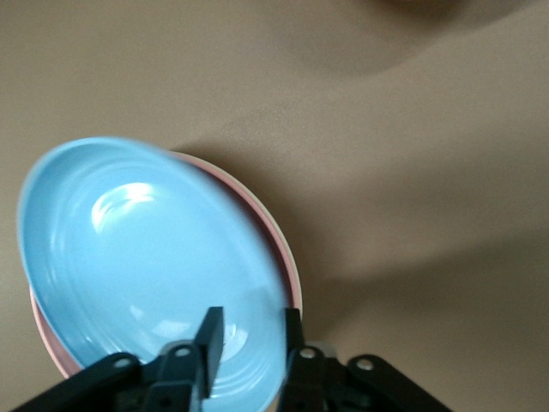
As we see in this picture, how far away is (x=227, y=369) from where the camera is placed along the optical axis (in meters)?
0.222

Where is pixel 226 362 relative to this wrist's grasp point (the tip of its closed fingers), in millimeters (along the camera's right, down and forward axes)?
(-23, 45, 59)

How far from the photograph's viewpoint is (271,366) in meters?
0.200

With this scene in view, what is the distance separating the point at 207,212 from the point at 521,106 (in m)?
0.196

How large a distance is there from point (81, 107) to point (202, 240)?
14.9 centimetres

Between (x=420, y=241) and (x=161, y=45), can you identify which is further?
(x=161, y=45)

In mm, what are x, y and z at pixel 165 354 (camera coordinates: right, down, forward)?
(-40, 52, 117)

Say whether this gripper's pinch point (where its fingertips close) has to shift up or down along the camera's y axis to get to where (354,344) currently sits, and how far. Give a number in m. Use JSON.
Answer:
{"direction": "down", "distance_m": 0.033}

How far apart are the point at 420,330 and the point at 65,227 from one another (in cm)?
25.2

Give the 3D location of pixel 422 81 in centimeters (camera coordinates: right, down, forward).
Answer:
(8.6, -7.4, 19.5)

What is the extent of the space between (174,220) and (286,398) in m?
0.161

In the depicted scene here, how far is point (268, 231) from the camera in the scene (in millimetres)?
208

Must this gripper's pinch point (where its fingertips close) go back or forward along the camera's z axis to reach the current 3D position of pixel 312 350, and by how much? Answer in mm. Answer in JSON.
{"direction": "back", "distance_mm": 47}

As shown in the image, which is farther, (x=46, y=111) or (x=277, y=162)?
(x=46, y=111)

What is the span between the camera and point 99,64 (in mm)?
250

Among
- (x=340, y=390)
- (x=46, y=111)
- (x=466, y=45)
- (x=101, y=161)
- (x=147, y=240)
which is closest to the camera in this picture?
(x=340, y=390)

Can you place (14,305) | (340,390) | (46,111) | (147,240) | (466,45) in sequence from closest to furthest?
1. (340,390)
2. (466,45)
3. (147,240)
4. (46,111)
5. (14,305)

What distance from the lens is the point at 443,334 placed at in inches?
8.23

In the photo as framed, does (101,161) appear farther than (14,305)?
No

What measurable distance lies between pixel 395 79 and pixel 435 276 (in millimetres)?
124

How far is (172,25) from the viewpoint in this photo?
0.759 ft

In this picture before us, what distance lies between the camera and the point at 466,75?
190 mm

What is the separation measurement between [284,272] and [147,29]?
0.647ft

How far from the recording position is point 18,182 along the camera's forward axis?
11.13 inches

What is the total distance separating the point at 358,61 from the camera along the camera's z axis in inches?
7.92

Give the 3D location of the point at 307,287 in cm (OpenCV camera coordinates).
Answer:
(2.1, 5.5, 22.8)

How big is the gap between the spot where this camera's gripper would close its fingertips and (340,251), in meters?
0.083
